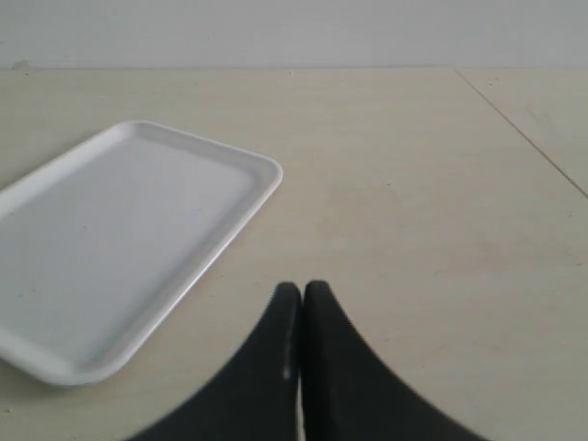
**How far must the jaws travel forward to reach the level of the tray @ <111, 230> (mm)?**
About 239mm

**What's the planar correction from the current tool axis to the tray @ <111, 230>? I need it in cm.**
Left 14.9cm, down 8.9cm

